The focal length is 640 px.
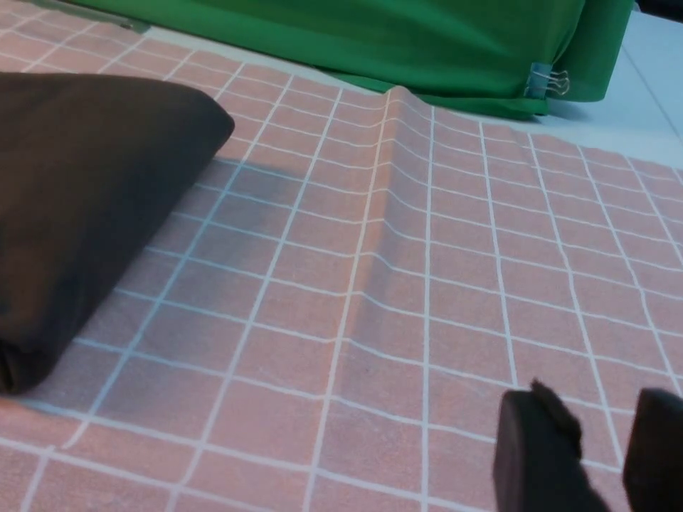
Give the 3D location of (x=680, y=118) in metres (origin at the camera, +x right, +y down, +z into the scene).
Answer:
(0.372, -0.151, 0.708)

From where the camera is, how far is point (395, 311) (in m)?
0.36

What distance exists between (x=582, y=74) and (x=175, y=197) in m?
0.46

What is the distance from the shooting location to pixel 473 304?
1.230 ft

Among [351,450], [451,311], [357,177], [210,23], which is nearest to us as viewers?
[351,450]

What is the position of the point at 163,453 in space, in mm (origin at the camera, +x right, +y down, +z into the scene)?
(-71, 79, 260)

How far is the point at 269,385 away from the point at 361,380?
0.04 m

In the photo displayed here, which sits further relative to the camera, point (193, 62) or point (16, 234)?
point (193, 62)

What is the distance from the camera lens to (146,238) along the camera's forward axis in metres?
0.35

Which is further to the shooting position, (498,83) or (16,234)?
(498,83)

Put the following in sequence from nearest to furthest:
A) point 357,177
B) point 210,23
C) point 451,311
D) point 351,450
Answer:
point 351,450 → point 451,311 → point 357,177 → point 210,23

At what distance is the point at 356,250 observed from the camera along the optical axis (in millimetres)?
401

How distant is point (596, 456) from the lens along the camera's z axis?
0.30 m

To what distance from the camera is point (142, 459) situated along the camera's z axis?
25.6cm

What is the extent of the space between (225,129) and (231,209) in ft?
0.21

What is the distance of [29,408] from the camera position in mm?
266

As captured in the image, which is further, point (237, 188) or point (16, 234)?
point (237, 188)

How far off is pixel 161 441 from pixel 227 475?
0.03 meters

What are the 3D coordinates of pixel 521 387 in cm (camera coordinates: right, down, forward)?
(9.1, 6.7, 32.3)

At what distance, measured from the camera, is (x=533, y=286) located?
39.9 centimetres

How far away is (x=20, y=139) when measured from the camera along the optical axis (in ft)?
1.16

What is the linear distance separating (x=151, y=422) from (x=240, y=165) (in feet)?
0.76

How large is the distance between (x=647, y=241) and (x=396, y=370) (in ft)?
0.83
